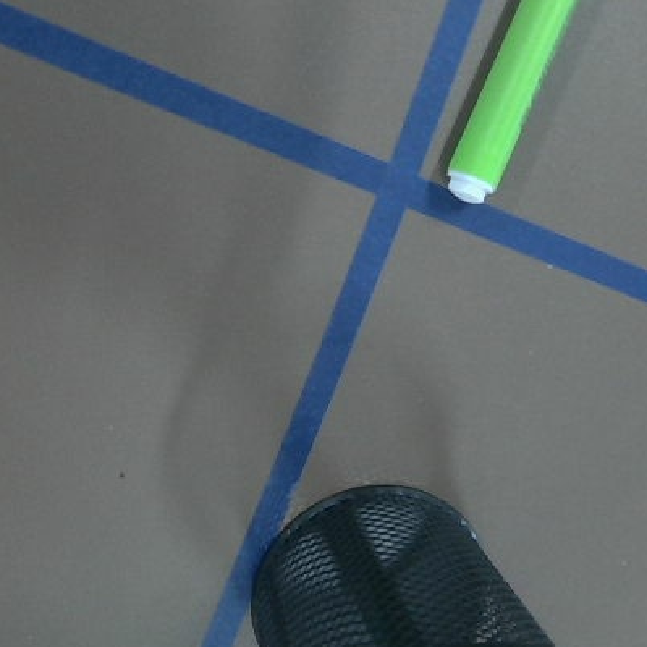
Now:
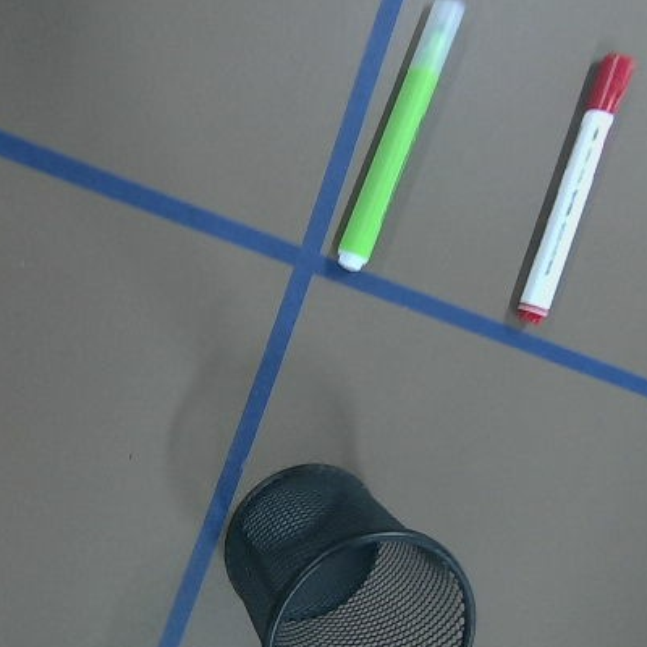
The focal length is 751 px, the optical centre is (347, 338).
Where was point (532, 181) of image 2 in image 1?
out of view
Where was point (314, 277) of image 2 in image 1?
[408, 212]
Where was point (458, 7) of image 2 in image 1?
out of view
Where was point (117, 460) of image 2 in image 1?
[106, 473]
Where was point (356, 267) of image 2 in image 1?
[476, 197]
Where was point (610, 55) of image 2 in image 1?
out of view
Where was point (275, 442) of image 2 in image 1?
[341, 458]
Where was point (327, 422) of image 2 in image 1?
[420, 432]
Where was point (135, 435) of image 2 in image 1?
[132, 440]
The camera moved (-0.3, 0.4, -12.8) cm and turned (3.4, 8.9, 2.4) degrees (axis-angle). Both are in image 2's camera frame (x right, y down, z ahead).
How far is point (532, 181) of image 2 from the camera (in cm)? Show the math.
Match in image 1: out of view, so can't triangulate
Depth ≈ 40.0 cm
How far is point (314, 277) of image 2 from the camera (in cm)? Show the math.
Match in image 1: (408, 212)
Lens distortion: small
Without the rotation = (408, 212) rotated by (-3.4, -8.9, -2.4) degrees = (287, 258)
Shift in x = 287 − 314 = -27 px
Pixels from centre = 287 − 347 = -60 px
Depth = (focal length × move right − pixels from centre × move ahead) / shift = (751 × (-0.3) − (-60) × (-12.8)) / (-27) = (-225.3 − 768) / (-27) = -993.3 / (-27) = 36.8 cm
